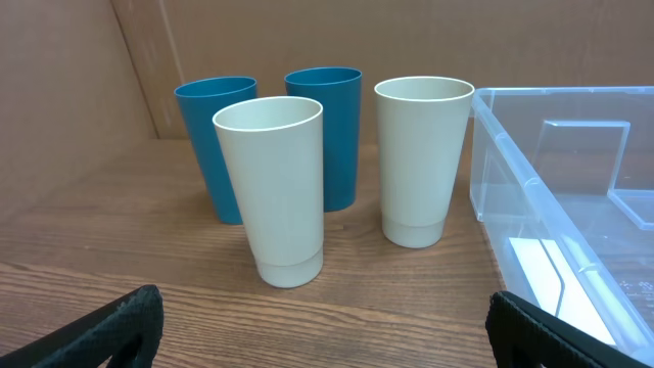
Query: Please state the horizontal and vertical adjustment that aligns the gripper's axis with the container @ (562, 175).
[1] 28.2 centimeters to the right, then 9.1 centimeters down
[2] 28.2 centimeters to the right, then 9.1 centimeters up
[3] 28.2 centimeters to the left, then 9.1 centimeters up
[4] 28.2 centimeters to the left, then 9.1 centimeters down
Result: [1]
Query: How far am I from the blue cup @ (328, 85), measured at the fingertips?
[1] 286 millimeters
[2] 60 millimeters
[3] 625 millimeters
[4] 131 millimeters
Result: [1]
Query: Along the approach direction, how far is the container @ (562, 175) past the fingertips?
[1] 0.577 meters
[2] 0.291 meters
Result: [2]
